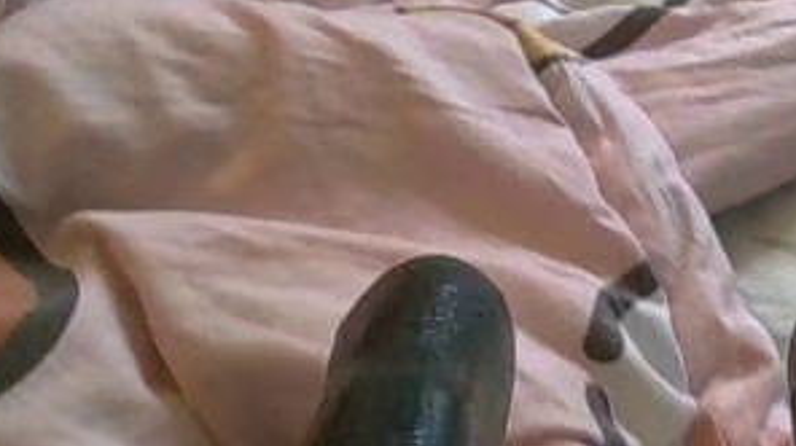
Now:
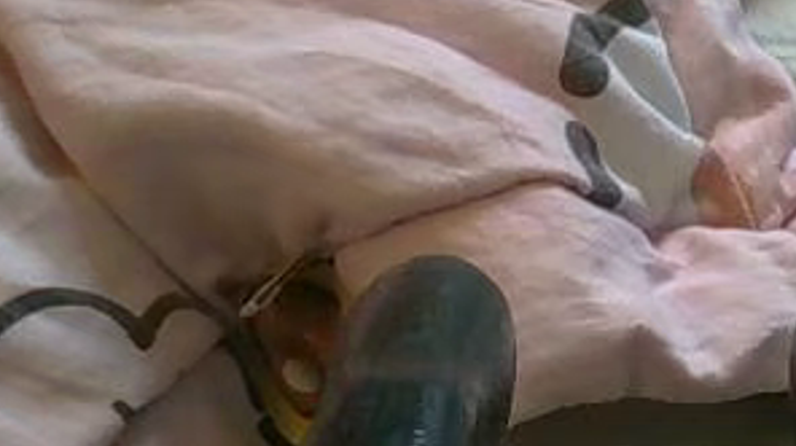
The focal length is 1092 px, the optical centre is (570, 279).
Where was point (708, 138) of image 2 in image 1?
[701, 397]
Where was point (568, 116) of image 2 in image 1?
[588, 379]
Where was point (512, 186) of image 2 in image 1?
[539, 440]
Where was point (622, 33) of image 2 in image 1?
[635, 306]
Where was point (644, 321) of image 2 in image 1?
out of view
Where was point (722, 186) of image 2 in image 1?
[710, 441]
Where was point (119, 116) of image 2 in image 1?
[225, 354]
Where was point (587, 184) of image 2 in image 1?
[600, 439]
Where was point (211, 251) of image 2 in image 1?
out of view
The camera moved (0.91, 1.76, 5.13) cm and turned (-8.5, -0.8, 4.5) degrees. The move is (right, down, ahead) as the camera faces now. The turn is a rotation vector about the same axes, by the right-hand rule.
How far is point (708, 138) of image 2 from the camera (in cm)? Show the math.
Match in image 1: (701, 397)
Lens distortion: small
With the camera's turn undone = (701, 397) rotated by (8.5, 0.8, -4.5) degrees = (718, 224)
Disparity in y = 224 - 138 = 86 px
Pixels from centre = 224 - 279 = -55 px
Depth = (focal length * move down - pixels from centre * move ahead) / disparity = (1092 * 1.76 - (-55) * 5.13) / 86 = (1921.92 - (-282.15)) / 86 = 2204.07 / 86 = 25.6 cm
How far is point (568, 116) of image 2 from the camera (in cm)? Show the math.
Match in image 1: (588, 379)
Lens distortion: small
With the camera's turn undone = (588, 379) rotated by (8.5, 0.8, -4.5) degrees = (605, 215)
Disparity in y = 215 - 116 = 99 px
Pixels from centre = 215 - 279 = -64 px
Depth = (focal length * move down - pixels from centre * move ahead) / disparity = (1092 * 1.76 - (-64) * 5.13) / 99 = (1921.92 - (-328.32)) / 99 = 2250.24 / 99 = 22.7 cm
